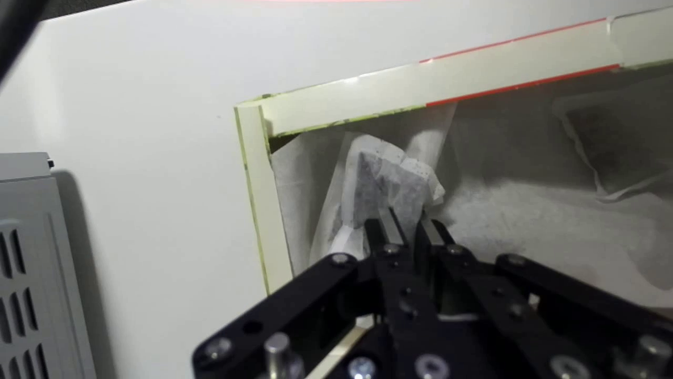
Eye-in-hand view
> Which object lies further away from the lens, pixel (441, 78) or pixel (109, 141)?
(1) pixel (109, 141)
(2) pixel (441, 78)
1
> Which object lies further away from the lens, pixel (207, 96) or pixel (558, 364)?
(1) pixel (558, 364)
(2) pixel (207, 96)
2
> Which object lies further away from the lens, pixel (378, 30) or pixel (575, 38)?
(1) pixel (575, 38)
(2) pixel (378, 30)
2
